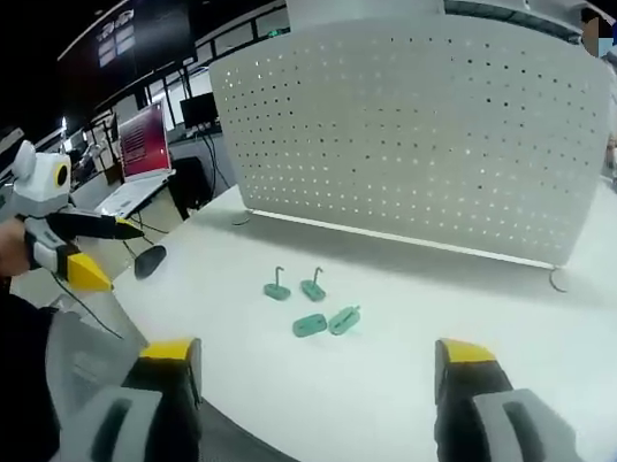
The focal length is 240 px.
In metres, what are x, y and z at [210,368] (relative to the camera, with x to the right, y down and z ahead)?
(-0.133, 0.184, 0.270)

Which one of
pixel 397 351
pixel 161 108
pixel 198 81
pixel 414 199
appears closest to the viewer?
pixel 397 351

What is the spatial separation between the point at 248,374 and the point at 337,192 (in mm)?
328

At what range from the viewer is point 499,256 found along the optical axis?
327mm

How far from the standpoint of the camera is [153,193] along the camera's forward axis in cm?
61.2

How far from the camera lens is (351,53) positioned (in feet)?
0.891

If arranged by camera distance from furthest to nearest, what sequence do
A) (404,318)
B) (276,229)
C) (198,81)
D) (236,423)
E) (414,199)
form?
(198,81) → (276,229) → (414,199) → (404,318) → (236,423)

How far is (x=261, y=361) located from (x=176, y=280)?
0.263 metres

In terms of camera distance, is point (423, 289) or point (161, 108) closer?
point (423, 289)

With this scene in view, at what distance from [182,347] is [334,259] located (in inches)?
13.54

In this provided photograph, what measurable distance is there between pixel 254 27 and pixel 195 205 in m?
3.122

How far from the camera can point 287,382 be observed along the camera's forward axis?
0.248 m

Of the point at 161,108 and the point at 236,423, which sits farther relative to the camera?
the point at 161,108

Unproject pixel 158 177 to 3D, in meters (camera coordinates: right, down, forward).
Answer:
(-0.493, -0.173, 0.675)

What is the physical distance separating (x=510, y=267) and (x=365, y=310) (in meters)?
0.270

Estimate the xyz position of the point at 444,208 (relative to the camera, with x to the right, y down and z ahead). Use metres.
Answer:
(0.214, -0.035, 0.340)

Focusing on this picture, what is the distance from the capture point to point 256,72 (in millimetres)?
360

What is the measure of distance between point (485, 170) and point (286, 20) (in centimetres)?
401.8

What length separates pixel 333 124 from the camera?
35.7 centimetres

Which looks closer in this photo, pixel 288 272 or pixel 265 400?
pixel 265 400

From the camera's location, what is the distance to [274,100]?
379mm

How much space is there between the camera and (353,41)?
258mm

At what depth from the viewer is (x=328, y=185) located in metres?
0.433
